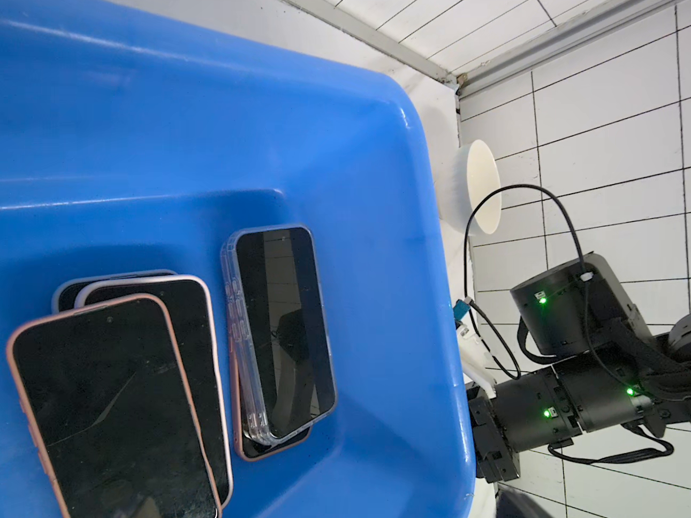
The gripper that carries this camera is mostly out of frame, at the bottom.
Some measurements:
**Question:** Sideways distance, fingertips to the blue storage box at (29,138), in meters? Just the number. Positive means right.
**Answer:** -0.113

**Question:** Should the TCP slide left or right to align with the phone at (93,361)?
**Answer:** left

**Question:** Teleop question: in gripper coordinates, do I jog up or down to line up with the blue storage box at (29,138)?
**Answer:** up

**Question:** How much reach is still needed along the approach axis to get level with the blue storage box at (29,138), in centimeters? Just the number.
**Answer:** 9.4

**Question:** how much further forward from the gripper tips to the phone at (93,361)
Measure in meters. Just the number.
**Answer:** 0.092

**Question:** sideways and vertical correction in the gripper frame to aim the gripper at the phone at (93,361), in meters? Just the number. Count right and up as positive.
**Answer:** (-0.113, -0.021)

